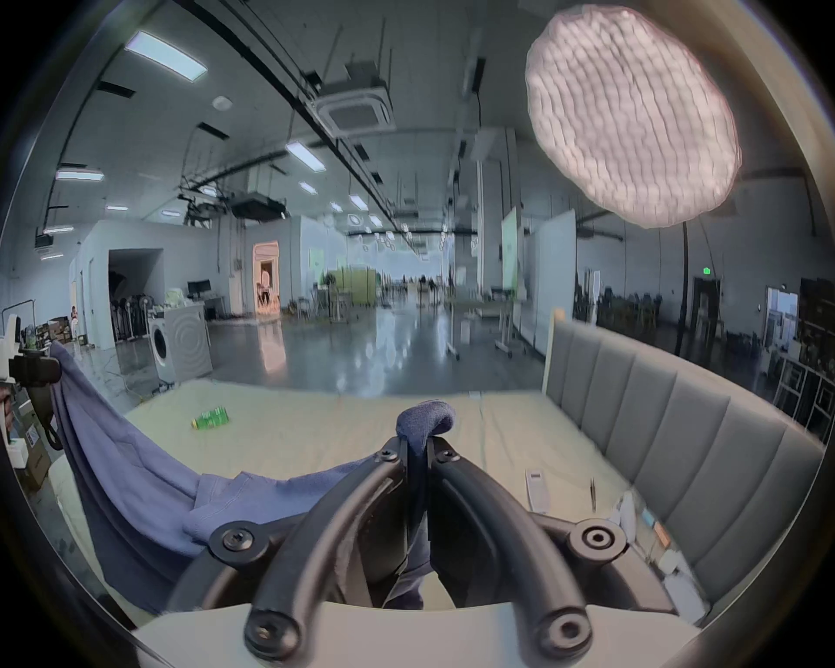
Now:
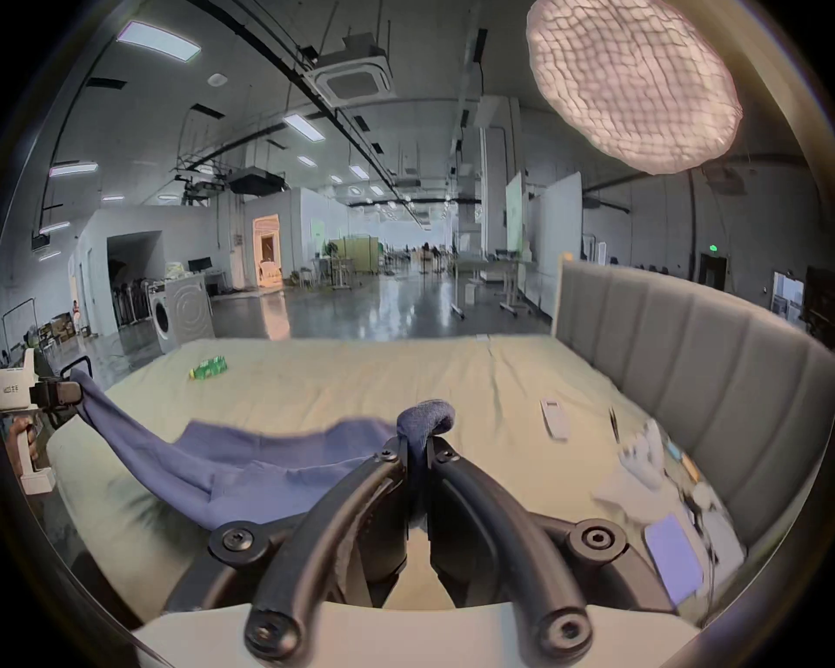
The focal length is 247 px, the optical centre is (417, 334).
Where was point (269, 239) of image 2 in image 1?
[268, 265]
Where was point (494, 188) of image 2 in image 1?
[490, 221]
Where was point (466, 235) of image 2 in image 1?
[462, 268]
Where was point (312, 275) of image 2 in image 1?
[309, 305]
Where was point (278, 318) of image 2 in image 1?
[275, 348]
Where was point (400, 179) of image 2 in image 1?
[399, 210]
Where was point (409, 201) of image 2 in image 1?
[407, 232]
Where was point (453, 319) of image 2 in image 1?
[448, 359]
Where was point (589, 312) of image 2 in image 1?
[579, 375]
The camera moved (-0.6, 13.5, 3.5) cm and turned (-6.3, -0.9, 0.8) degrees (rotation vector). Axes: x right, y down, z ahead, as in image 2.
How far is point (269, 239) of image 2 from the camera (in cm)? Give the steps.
Match in image 1: (268, 265)
Lens distortion: too large to triangulate
Estimated depth ≈ 633.7 cm
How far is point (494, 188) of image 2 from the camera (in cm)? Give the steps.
Match in image 1: (490, 221)
Lens distortion: too large to triangulate
Estimated depth ≈ 504.3 cm
